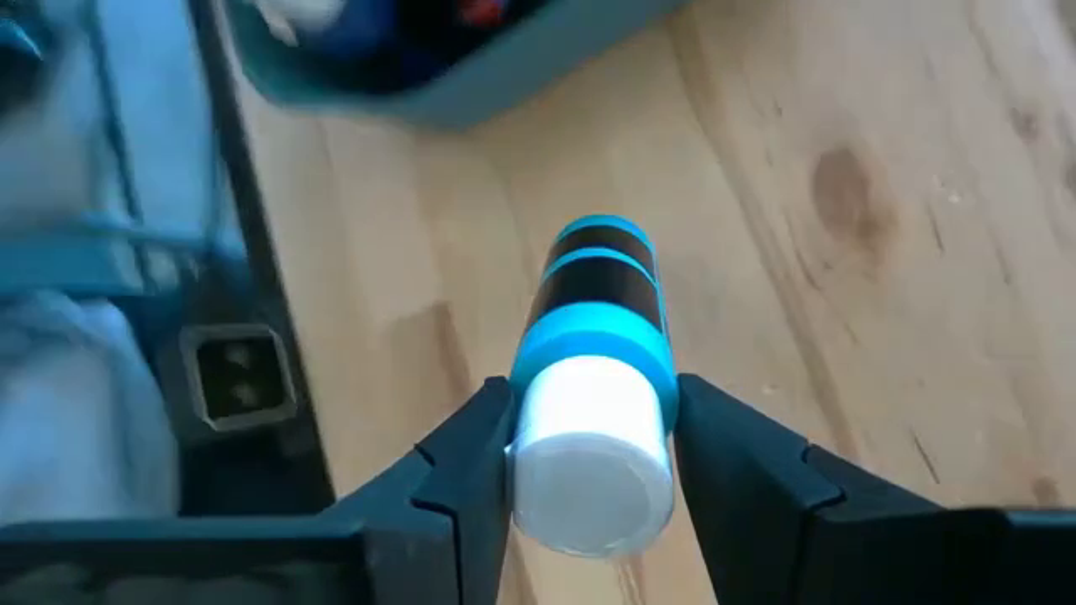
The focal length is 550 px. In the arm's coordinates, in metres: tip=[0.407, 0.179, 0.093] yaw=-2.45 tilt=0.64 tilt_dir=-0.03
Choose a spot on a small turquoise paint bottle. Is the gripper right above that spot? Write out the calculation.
Small turquoise paint bottle: pixel (592, 343)
Spot straight below the gripper: (600, 395)
Error right in the image ≈ 0.005 m
Error up in the image ≈ 0.010 m
Image right, in the arm's axes = (cos(yaw), sin(yaw)) = (cos(-2.45), sin(-2.45)) = (-0.770, -0.638)
Image up, in the arm's axes = (-sin(yaw), cos(yaw)) = (0.638, -0.770)
Move = error right × image right + error up × image up = 0.005 × (-0.770, -0.638) + 0.010 × (0.638, -0.770) = (0.003, -0.011) m
Goal = tip + move = (0.407, 0.179) + (0.003, -0.011) = (0.410, 0.168) m
Length of the move = √(0.003² + (-0.011)²) = 0.011 m
Lined up (within 0.02 m)? 0.011 < 0.02, so yes
